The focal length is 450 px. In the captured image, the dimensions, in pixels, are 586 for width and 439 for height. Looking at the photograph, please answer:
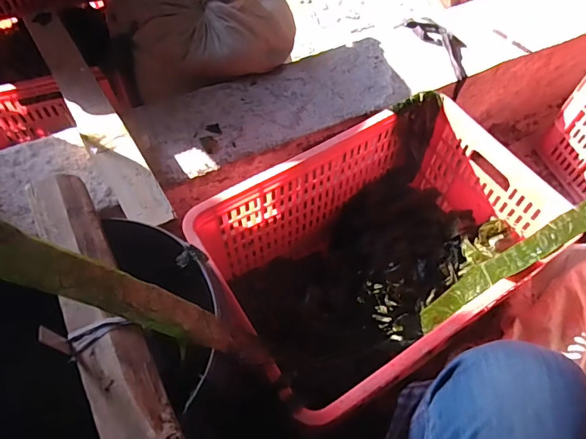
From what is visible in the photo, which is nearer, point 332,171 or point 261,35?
point 332,171

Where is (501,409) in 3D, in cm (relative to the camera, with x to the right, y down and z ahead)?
(17.5, 15.9, 37.9)

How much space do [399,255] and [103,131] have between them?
0.536m

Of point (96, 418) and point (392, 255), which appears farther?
point (392, 255)

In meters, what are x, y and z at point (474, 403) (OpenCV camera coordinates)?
(0.160, 0.162, 0.398)

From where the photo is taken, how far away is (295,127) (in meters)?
0.812

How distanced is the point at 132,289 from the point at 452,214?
1.923ft

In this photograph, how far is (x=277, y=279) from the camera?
84.5cm

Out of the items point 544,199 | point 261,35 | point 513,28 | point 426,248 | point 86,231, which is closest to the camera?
point 86,231

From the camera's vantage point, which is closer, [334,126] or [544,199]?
[544,199]

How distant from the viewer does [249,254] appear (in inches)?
32.17

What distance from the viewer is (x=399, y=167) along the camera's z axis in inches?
32.82

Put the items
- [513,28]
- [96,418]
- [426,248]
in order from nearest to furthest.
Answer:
[96,418], [426,248], [513,28]

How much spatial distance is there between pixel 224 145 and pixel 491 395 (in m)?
0.559

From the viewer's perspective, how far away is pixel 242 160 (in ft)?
2.554

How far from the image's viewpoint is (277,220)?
78.2 centimetres

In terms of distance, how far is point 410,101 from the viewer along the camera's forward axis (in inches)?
30.06

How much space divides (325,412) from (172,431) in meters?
0.175

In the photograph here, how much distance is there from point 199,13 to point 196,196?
377 mm

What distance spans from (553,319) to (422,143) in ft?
1.225

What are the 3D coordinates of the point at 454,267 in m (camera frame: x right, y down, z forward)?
(0.262, 0.077, 0.733)

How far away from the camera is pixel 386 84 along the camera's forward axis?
891 millimetres

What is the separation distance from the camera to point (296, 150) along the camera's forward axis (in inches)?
32.14
